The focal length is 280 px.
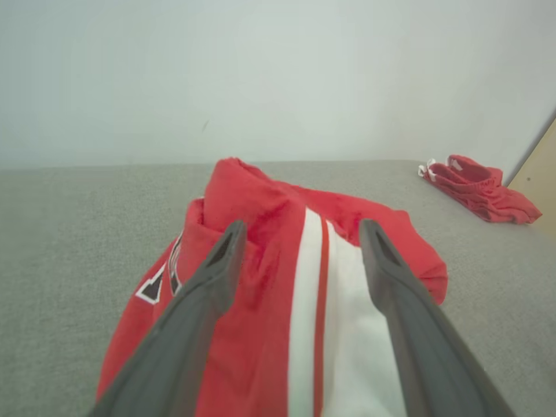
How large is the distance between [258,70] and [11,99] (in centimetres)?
35.7

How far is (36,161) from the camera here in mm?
440

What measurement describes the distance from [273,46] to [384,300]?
20.35 inches

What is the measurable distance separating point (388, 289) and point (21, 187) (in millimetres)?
333

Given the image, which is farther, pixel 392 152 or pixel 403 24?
pixel 392 152

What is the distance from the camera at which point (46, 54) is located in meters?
0.381

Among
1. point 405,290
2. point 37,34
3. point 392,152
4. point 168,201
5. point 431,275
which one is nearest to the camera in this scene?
point 405,290

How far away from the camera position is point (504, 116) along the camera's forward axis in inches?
33.57

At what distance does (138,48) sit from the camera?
421 mm

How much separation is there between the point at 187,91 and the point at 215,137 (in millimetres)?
92

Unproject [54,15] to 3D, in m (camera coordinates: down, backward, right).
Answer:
(-0.244, -0.365, -0.282)

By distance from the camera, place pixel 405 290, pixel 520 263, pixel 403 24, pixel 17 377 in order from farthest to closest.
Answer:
1. pixel 403 24
2. pixel 520 263
3. pixel 17 377
4. pixel 405 290

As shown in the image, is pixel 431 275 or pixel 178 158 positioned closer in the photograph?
pixel 431 275

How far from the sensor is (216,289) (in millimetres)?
82

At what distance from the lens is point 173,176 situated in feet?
1.110

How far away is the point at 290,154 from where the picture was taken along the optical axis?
2.056 ft

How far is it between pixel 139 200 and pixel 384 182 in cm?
33.9

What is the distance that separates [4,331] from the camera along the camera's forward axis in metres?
0.157

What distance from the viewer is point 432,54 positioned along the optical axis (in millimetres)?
626

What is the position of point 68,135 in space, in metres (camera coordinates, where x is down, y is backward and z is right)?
(-0.111, -0.441, -0.317)

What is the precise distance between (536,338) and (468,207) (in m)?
0.230

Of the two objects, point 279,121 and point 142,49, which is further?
point 279,121

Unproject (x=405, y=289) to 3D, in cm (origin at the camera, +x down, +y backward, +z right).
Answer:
(2.3, -7.5, 3.6)
